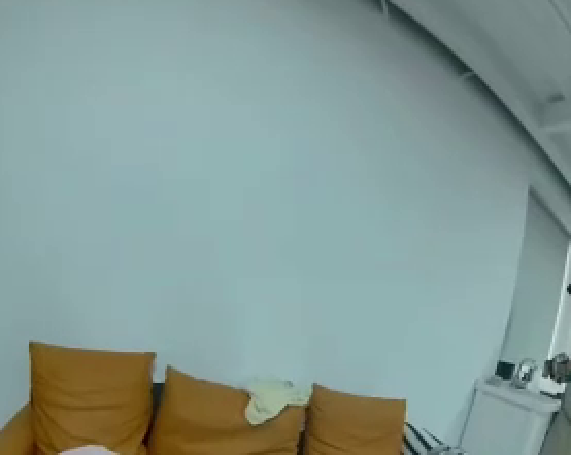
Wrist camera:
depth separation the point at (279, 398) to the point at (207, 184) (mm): 245
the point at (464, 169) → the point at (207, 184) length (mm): 1512
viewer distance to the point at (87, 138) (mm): 1055
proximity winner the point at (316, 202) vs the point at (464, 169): point at (316, 202)
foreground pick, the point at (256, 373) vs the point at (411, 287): point at (256, 373)
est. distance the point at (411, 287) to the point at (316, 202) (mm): 672
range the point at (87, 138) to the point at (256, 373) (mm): 1077
